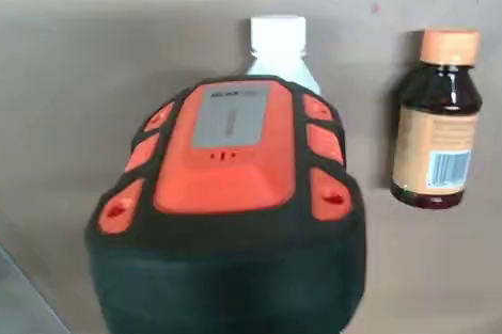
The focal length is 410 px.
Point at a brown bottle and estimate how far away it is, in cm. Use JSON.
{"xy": [434, 122], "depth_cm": 22.3}
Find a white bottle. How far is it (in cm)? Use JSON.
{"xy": [278, 42], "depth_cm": 20.9}
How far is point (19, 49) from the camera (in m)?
0.24
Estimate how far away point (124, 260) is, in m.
0.07
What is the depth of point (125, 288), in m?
0.07
